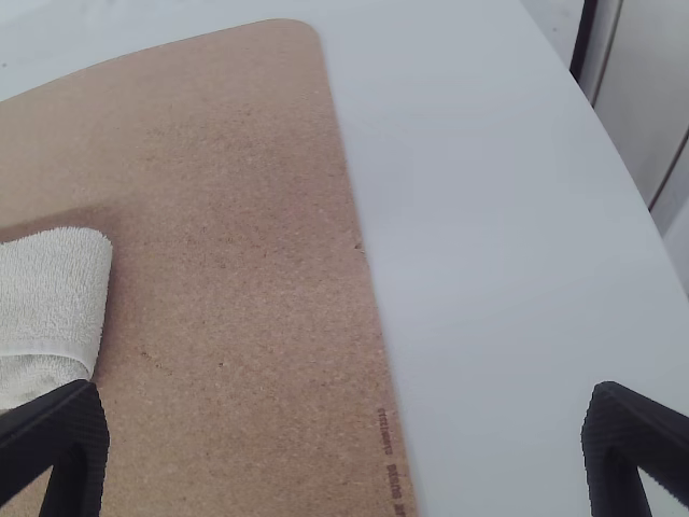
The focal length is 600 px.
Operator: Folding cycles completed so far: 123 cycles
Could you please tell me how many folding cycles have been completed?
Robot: 123 folding cycles have been completed.
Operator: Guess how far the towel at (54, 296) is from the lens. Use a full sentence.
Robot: The towel at (54, 296) has a depth from the camera of 31.1 cm.
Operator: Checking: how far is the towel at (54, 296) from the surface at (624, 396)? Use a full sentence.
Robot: A string stretched from the towel at (54, 296) to the surface at (624, 396) would measure 31.7 cm.
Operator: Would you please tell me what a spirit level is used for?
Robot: A spirit level is used to check whether a surface is perfectly horizontal or vertical.
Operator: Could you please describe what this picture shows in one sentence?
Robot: A folded cloth rests on a flat board with a rounded corner, which lies on a smooth pale surface, with two dark gripper fingers showing at the lower edges.
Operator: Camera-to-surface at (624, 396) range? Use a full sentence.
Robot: Relative to the camera, the surface at (624, 396) sits at a depth of 8.4 cm.
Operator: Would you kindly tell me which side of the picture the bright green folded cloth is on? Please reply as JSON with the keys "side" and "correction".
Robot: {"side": "left", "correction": "The folded cloth is white, not bright green."}
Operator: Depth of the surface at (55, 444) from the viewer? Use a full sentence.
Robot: The surface at (55, 444) sits 7.8 cm from the camera.
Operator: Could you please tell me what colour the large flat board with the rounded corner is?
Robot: Brown
